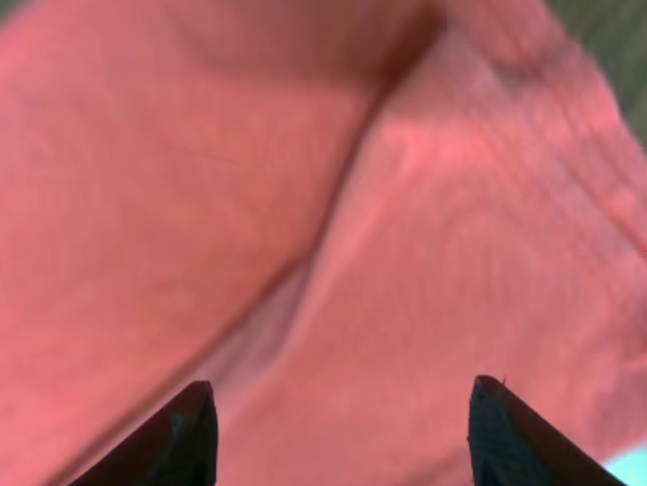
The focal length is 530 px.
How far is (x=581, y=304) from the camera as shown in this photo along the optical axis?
8.64 inches

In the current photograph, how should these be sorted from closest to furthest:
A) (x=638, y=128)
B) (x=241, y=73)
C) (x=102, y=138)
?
(x=638, y=128), (x=241, y=73), (x=102, y=138)

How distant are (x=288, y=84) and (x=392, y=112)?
0.162ft

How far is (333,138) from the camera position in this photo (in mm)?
235

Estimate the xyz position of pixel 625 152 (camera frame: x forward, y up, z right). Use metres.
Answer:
(0.207, 0.037, 0.123)

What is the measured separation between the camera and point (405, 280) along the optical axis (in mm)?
236

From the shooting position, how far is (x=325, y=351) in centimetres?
25.0

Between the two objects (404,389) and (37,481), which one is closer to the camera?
(404,389)

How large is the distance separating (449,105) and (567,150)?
0.052 m

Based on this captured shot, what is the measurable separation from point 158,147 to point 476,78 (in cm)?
15.1

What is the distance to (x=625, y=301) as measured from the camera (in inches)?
8.48

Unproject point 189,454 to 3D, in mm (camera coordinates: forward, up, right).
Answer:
(80, -32, -20)

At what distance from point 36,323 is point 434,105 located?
0.774 ft

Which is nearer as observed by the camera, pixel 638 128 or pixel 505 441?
pixel 505 441

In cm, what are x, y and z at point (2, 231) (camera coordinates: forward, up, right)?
(28.4, 0.6, -17.1)

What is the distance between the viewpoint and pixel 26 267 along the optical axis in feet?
0.929

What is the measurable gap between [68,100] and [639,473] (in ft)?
1.043

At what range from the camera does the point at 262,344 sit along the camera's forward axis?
10.12 inches

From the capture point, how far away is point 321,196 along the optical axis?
24.0 centimetres

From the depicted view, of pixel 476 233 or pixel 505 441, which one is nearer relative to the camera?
pixel 505 441

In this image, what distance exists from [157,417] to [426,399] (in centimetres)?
18.4

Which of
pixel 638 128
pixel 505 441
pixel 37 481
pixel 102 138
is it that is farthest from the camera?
pixel 37 481

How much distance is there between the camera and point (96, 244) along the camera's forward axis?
0.890 feet
